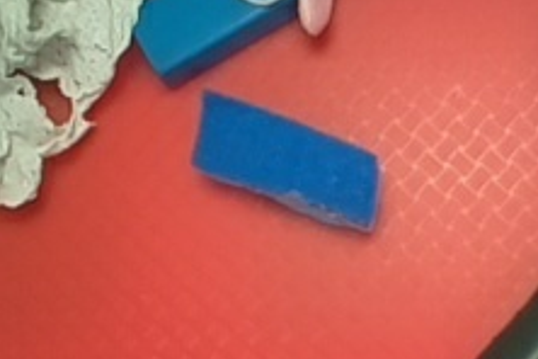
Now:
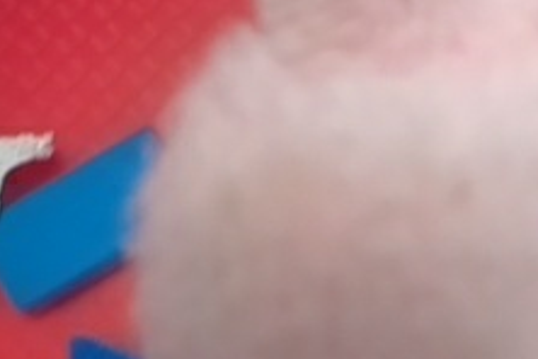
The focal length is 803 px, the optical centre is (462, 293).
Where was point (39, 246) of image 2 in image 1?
[176, 27]
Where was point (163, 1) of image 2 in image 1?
out of view
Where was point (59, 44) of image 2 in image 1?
out of view
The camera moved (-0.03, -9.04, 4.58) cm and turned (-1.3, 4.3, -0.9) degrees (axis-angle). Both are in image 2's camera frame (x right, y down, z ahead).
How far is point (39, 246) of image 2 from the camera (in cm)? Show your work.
Match in image 1: (176, 27)
Lens distortion: too large to triangulate
Estimated depth ≈ 22.8 cm
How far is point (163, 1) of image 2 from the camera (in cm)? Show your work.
Match in image 1: out of view, so can't triangulate
Estimated depth ≈ 25.0 cm
